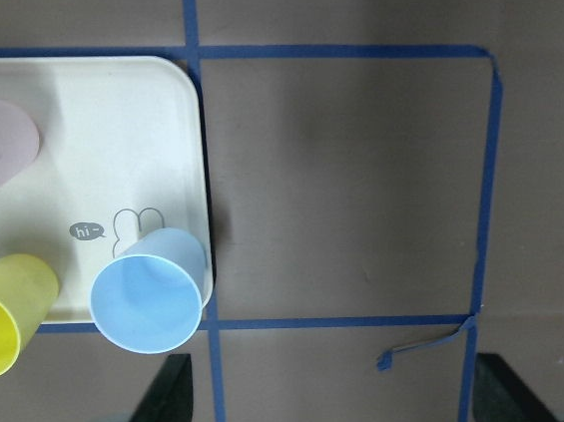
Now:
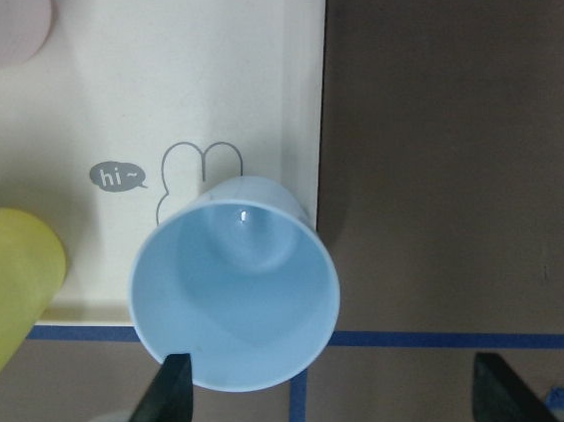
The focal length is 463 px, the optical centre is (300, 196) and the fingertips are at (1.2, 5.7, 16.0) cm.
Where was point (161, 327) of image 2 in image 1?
[110, 321]
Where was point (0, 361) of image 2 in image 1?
[22, 344]
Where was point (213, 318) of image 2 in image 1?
[144, 314]
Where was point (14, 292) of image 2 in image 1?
[28, 306]
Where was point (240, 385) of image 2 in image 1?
[154, 350]
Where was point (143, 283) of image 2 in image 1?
[98, 297]
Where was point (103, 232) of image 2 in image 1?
[80, 265]
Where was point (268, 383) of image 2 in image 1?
[169, 349]
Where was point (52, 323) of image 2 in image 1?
[52, 322]
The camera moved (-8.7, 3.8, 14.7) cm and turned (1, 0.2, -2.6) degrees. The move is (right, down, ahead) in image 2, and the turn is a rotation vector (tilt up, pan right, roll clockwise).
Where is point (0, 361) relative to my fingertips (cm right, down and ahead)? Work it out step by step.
In image 1: (22, 344)
Lens distortion: small
Without the rotation = (22, 344) rotated by (-1, -0.2, 2.6) degrees = (12, 340)
Parallax in y = 340 - 361 = -21 px
Pixels from centre = 340 - 196 = 144 px
Depth = (focal length · move down - pixels from centre · move ahead) / parallax = (463 · 3.8 - 144 · 14.7) / (-21) = (1759.4 - 2116.8) / (-21) = -357.4 / (-21) = 17.0 cm
Right of the camera = (x - centre x) · depth / focal length = (0 - 300) · 17.0 / 463 = -11.0 cm
Down from the camera = (y - centre y) · depth / focal length = (361 - 196) · 17.0 / 463 = 6.1 cm
Offset = (right, down, depth) - fingertips = (-11.0, 6.1, 17.0) - (1.2, 5.7, 16.0) = (-12.2, 0.4, 1.0) cm
Between the fingers? no
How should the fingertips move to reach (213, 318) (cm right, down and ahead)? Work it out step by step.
In image 1: (144, 314)
Lens distortion: small
Without the rotation = (144, 314) rotated by (-1, -0.2, 2.6) degrees = (136, 315)
Parallax in x = 136 - 213 = -77 px
Pixels from centre = 136 - 300 = -164 px
Depth = (focal length · move right - pixels from centre · move ahead) / parallax = (463 · (-8.7) - (-164) · 14.7) / (-77) = (-4028.1 - (-2410.8)) / (-77) = -1617.3 / (-77) = 21.0 cm
Right of the camera = (x - centre x) · depth / focal length = (213 - 300) · 21.0 / 463 = -3.9 cm
Down from the camera = (y - centre y) · depth / focal length = (318 - 196) · 21.0 / 463 = 5.5 cm
Offset = (right, down, depth) - fingertips = (-3.9, 5.5, 21.0) - (1.2, 5.7, 16.0) = (-5.1, -0.2, 5.0) cm
Between the fingers? no
